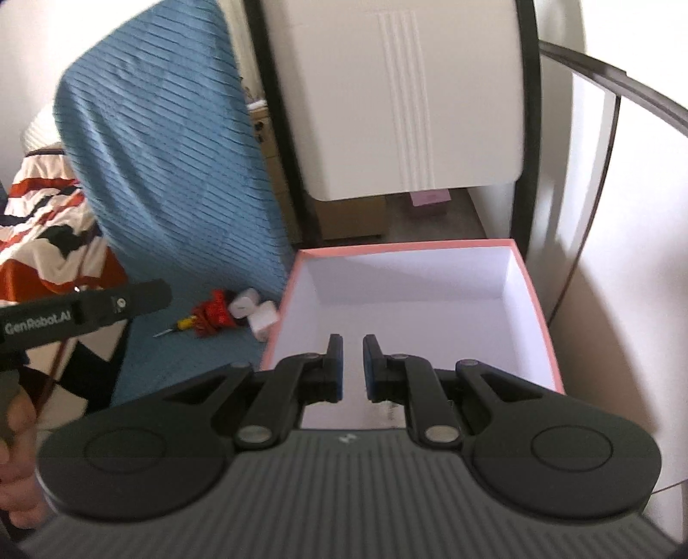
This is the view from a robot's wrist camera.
Locate a screwdriver and estimate the distance from the camera (millimeters). Answer in JSON. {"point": [183, 325], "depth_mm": 517}
Estimate depth: the chargers seen at <264, 320>. I need it in millimeters. Answer in JSON. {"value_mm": 478}
